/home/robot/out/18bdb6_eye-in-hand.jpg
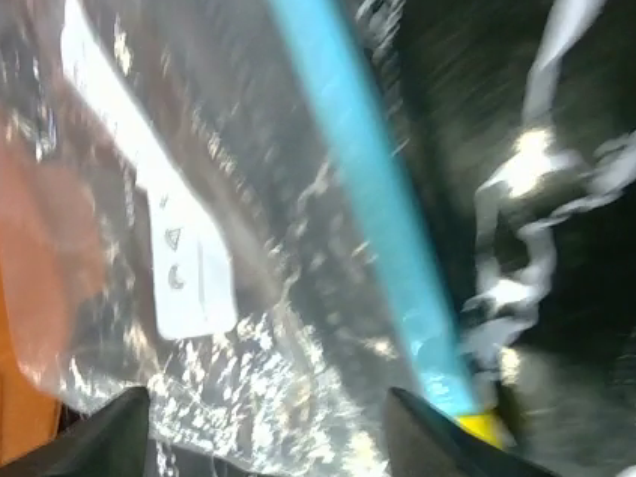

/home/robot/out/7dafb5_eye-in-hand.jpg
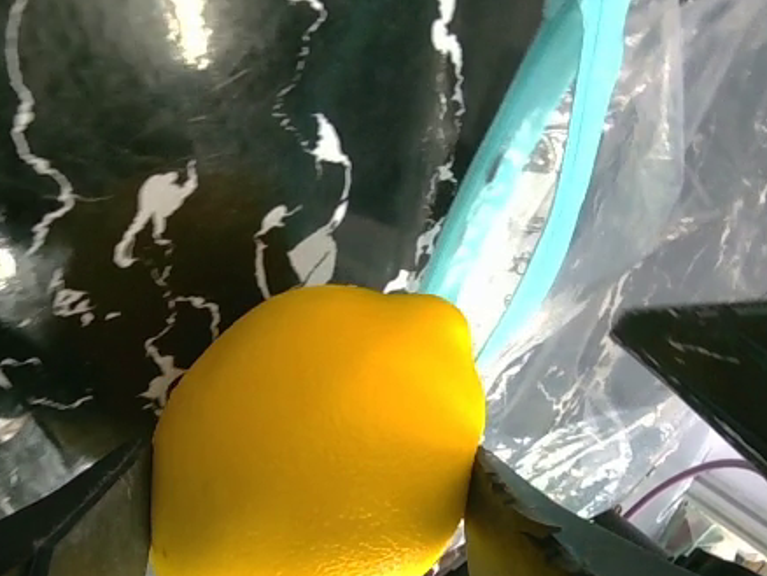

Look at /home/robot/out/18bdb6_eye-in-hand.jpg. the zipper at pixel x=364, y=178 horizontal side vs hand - Right.
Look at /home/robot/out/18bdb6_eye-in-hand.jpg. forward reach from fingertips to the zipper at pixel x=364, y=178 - 4 cm.
